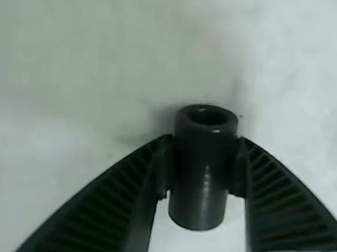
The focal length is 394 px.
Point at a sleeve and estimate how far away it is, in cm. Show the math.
Location: (201, 178)
Edges: (200, 230), (209, 105)
Size in the image = √((209 - 200)² + (230 - 105)²) = 125 px
Physical size ≈ 4.1 cm
Distance from the camera = focal length × physical size / size in the image = 394 × 4.1 / 125 = 12.9 cm
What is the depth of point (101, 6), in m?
0.122
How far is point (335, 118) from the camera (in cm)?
13.7
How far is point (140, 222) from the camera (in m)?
0.101
